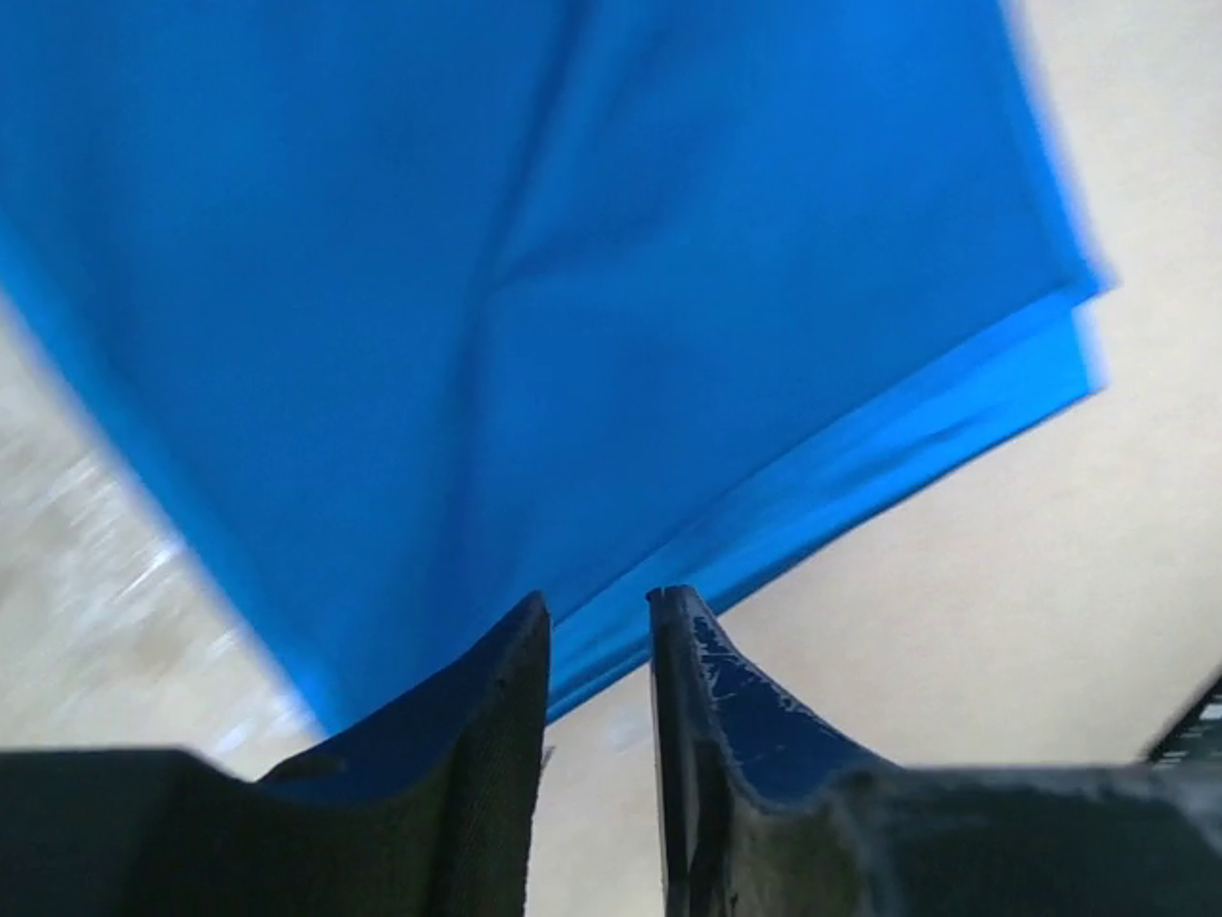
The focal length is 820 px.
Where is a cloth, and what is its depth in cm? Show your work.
Location: (527, 297)
Endpoints: (56, 364), (1085, 364)
Size in the image = 1085 - 56 = 1029 px
Real size ≈ 26.8 cm
Depth = focal length · real size / size in the image = 820 · 26.8 / 1029 = 21.4 cm
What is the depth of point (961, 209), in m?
0.229
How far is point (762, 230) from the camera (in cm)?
21.5
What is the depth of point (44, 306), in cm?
16.9
